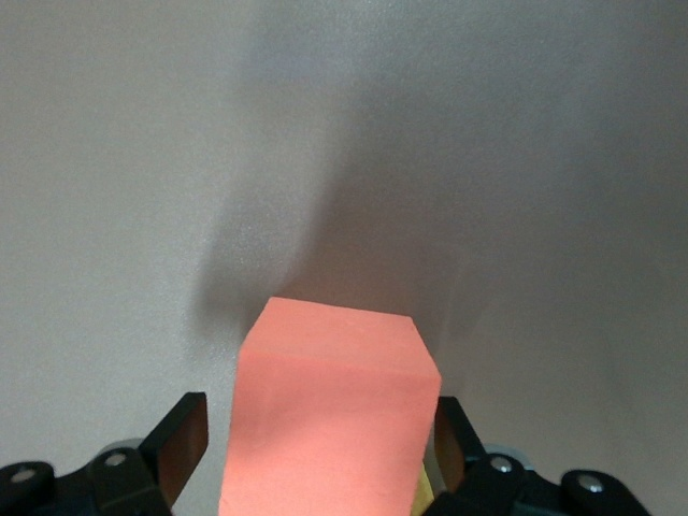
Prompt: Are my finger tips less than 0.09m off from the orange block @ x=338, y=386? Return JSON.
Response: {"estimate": true}

